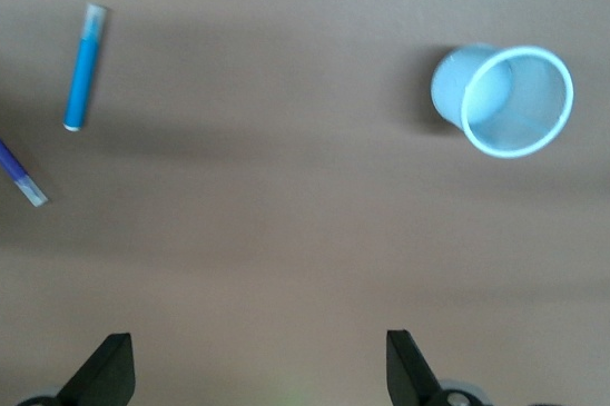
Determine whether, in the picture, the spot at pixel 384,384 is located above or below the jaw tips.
below
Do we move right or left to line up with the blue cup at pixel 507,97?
right
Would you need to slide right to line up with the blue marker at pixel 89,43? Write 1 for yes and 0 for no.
0
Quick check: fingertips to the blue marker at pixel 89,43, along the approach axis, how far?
28.2 centimeters
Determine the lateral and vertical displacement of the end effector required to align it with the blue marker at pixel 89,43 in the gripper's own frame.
18.3 centimeters to the left, then 16.5 centimeters up
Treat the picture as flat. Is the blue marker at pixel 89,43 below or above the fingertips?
above
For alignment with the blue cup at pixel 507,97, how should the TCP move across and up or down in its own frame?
23.6 centimeters to the right, then 11.4 centimeters up
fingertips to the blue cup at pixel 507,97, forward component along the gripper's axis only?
28.5 centimeters
